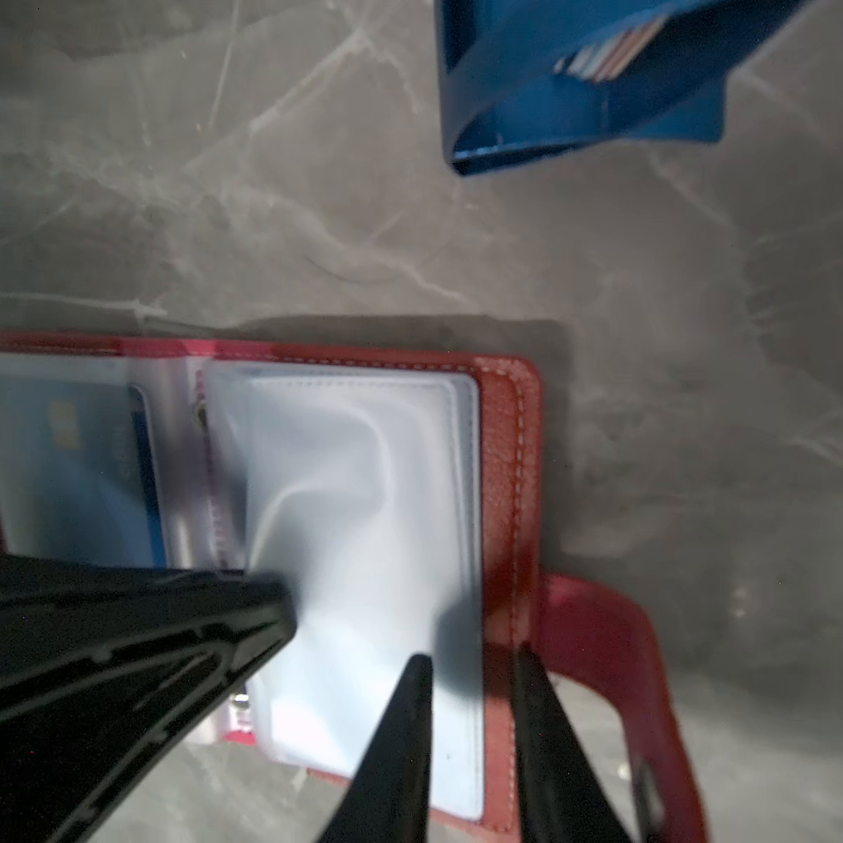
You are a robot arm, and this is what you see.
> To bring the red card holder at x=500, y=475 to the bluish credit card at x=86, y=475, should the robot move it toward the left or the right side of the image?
Left
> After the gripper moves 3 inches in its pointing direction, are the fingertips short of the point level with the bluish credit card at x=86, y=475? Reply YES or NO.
NO
